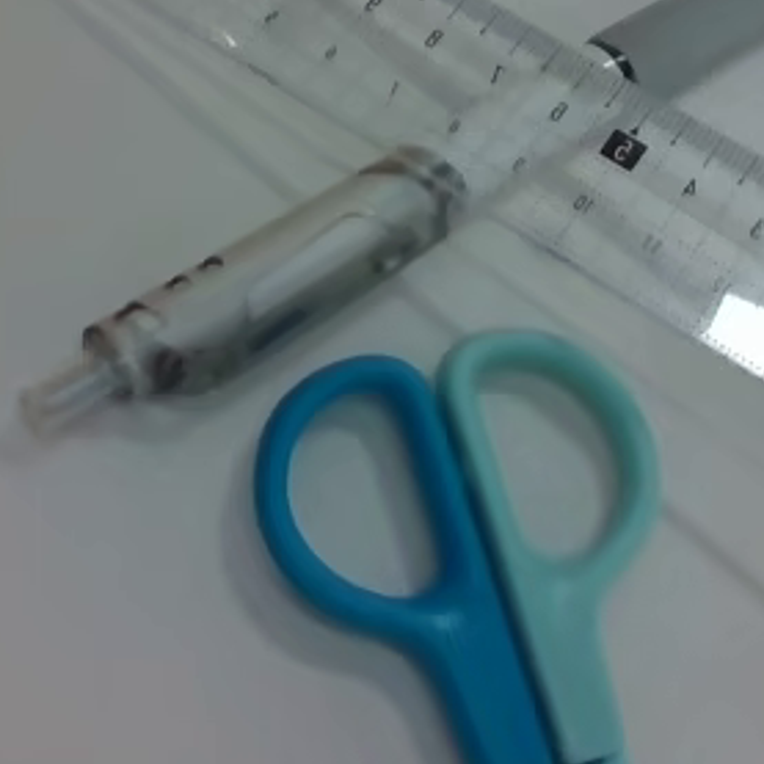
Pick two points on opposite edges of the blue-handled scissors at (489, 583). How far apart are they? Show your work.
Physical size ≈ 4.0 cm
Edges: (290, 583), (610, 583)
Apparent size = 610 - 290 = 320 px
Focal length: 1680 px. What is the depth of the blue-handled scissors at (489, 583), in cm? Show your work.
Depth = focal length · physical size / apparent size = 1680 · 4.0 / 320 = 21.0 cm
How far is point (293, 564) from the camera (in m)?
0.21
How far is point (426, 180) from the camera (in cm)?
22.6
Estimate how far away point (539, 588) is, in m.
0.21
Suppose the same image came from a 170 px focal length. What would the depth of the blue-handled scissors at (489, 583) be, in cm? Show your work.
Depth = focal length · physical size / apparent size = 170 · 4.0 / 320 = 2.1 cm
